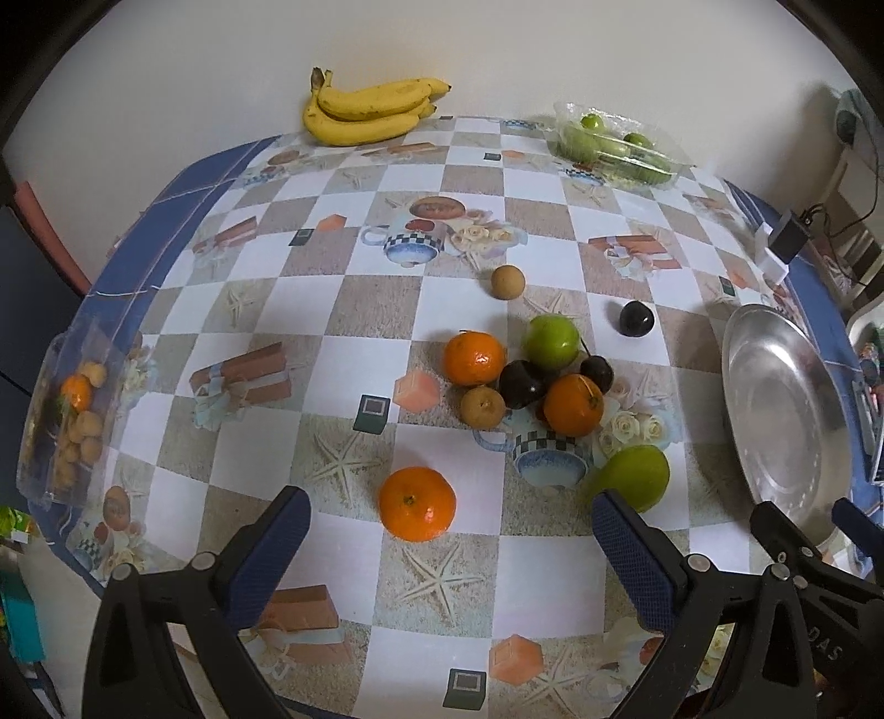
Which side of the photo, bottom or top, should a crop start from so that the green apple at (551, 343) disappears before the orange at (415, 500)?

top

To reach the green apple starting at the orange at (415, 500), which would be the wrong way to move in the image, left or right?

left

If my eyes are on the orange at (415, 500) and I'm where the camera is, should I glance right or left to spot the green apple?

right

